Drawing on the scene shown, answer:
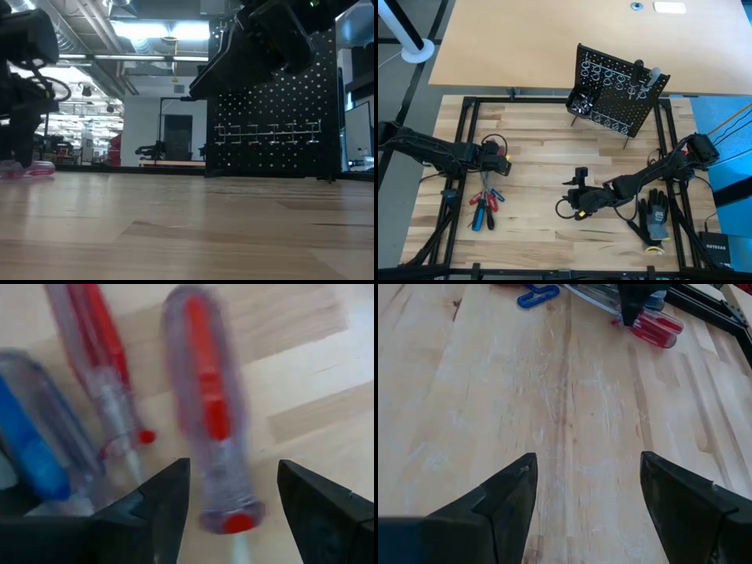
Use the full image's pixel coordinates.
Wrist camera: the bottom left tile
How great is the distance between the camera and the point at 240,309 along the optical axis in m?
0.13

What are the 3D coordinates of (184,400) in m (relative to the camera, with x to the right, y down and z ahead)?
(-0.001, -0.011, 0.119)

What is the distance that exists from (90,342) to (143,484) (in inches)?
2.72

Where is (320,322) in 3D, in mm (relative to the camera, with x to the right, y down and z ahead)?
(72, -55, 132)

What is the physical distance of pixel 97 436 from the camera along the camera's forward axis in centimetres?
12.7

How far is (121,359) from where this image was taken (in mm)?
114

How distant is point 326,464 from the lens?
0.424 feet

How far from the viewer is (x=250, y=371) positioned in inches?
5.15

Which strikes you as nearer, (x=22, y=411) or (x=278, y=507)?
(x=22, y=411)

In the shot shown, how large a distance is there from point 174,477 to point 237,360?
0.245 feet

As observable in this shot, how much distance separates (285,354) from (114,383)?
8.8 cm

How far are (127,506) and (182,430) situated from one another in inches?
2.57

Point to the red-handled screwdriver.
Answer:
(209, 417)

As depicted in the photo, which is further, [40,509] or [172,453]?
[172,453]

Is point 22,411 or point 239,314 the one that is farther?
point 239,314

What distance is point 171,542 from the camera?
0.08m

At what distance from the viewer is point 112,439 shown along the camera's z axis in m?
0.12

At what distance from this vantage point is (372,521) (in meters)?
0.05
